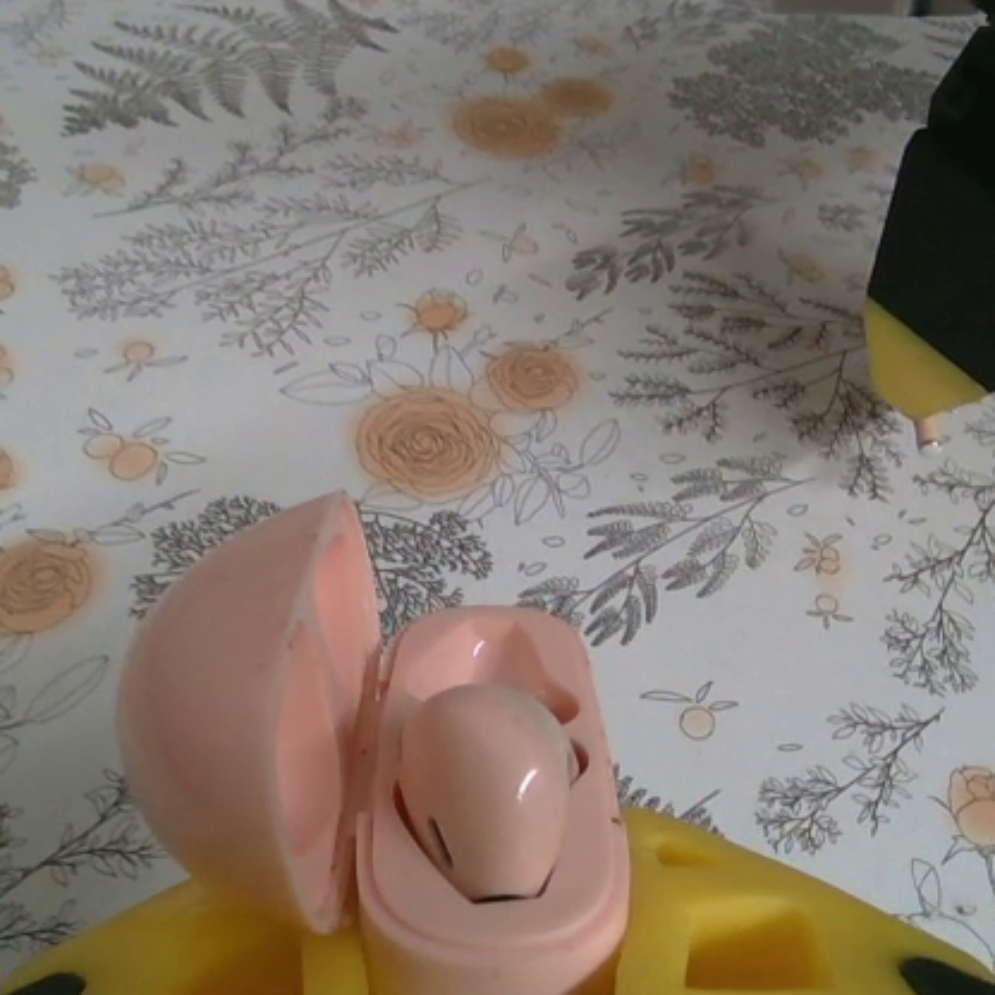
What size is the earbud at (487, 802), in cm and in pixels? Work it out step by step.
True span: about 1.5 cm
Edge pixels: (487, 685), (487, 900)
Span in the image = 900 - 685 = 215 px
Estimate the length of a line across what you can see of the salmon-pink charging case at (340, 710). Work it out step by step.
True span: about 4.5 cm
Edge pixels: (194, 566), (611, 978)
Span in the image = sqrt((611 - 194)^2 + (978 - 566)^2) = 586 px
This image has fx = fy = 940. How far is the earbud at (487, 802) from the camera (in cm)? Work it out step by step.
Distance from the camera = focal length * true span / span in the image = 940 * 1.5 / 215 = 6.6 cm
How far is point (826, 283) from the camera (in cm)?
32.4
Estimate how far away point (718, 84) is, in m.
0.406
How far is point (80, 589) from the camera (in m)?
0.219
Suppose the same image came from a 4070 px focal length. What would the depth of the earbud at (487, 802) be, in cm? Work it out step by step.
Distance from the camera = focal length * true span / span in the image = 4070 * 1.5 / 215 = 28.4 cm
